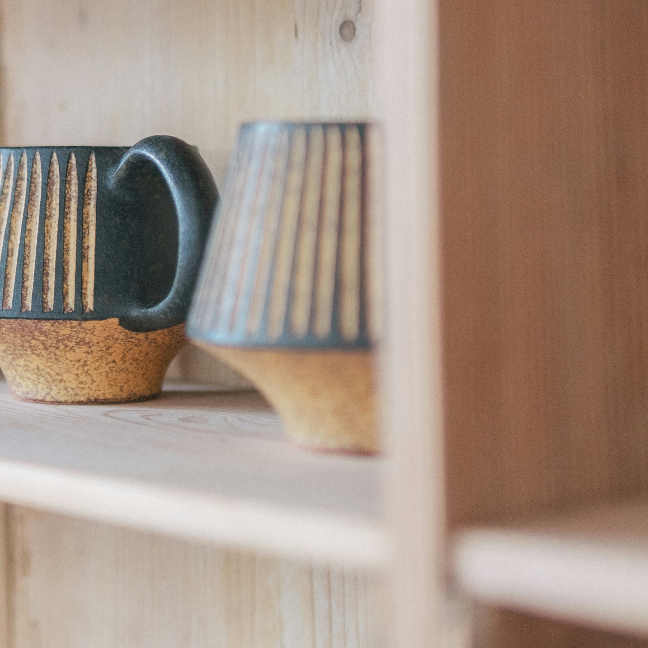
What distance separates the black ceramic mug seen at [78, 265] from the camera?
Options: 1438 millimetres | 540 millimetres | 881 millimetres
881 millimetres
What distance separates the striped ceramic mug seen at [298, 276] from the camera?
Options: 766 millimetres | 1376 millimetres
766 millimetres
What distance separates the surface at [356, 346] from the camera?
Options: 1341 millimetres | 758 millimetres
758 millimetres
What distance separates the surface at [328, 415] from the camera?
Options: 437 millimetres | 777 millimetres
777 millimetres
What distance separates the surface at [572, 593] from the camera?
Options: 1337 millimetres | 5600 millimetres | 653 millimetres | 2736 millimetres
653 millimetres
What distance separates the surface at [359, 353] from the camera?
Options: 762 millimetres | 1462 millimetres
762 millimetres
